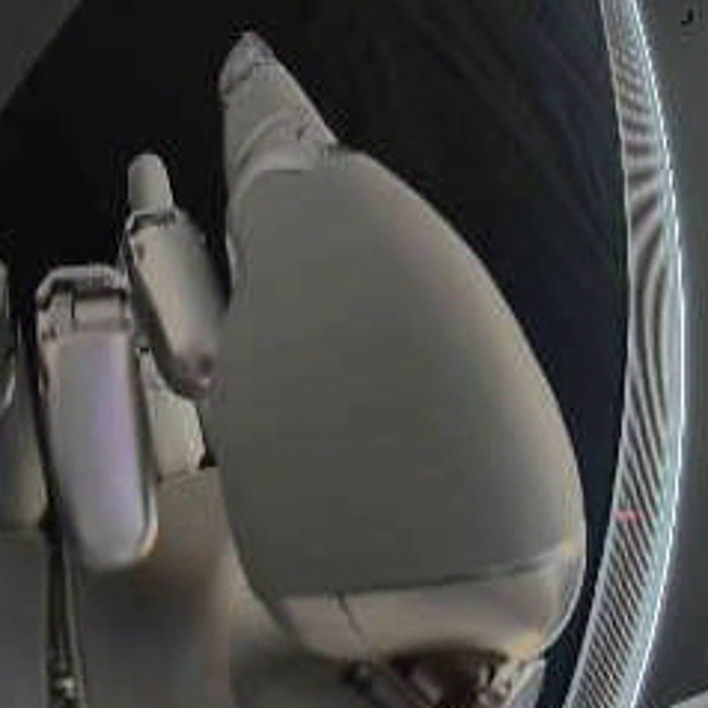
<question>Is point (319, 28) set back farther from the camera than point (587, 203)? (Y/N)</question>
<answer>N.</answer>
<question>Is point (554, 81) set back farther from the camera than point (465, 126)? (Y/N)</question>
<answer>Y.</answer>
<question>Is point (581, 423) set back farther from the camera than point (620, 272)? (Y/N)</question>
<answer>N.</answer>
<question>From this vantage point, how far off is point (569, 141) in meters? Leave out the unit.</question>
<answer>1.174</answer>
